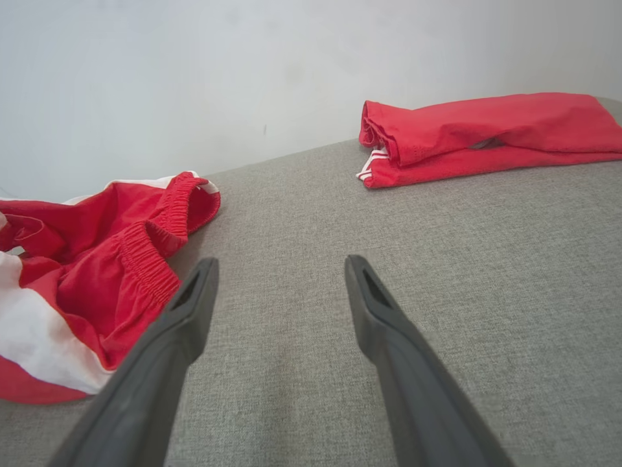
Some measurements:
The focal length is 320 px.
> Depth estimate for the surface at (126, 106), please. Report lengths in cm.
~52.1 centimetres
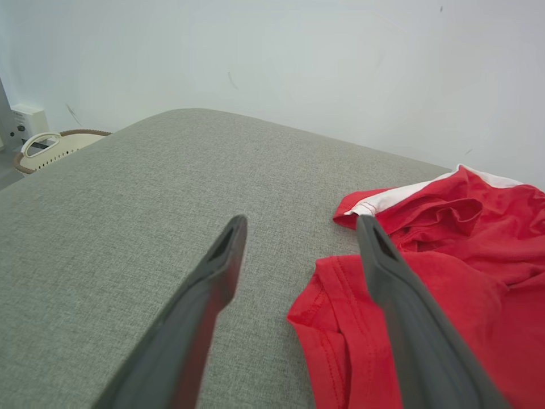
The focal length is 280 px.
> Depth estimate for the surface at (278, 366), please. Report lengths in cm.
~17.4 centimetres
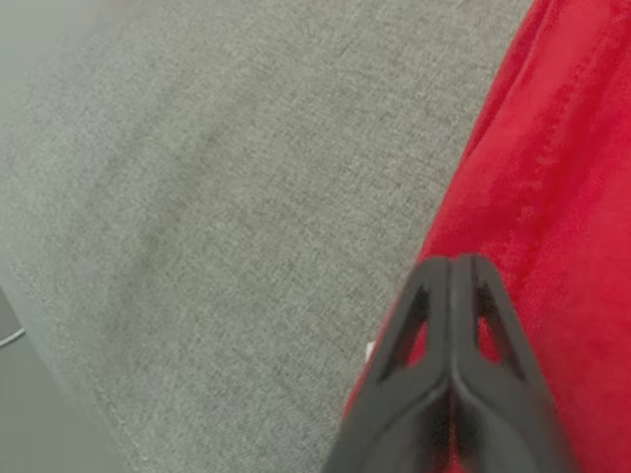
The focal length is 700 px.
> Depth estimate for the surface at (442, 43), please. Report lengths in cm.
~20.1 centimetres
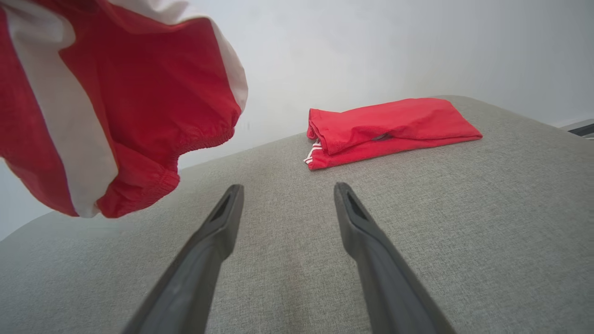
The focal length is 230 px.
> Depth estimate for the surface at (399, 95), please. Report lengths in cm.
~57.0 centimetres
